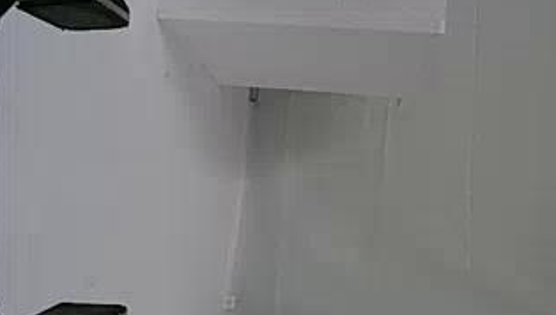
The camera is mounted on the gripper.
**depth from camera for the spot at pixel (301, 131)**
106.6 centimeters

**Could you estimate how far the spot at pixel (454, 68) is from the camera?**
103.4 centimeters

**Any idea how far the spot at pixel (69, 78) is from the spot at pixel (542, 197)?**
107.6 centimeters

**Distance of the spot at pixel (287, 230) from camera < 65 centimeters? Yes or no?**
No

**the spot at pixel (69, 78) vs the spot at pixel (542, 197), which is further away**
The spot at pixel (542, 197)

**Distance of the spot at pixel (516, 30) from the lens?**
103.1 centimeters

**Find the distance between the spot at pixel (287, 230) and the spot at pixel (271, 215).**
6.1 centimeters

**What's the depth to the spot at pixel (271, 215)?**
104.3 centimeters

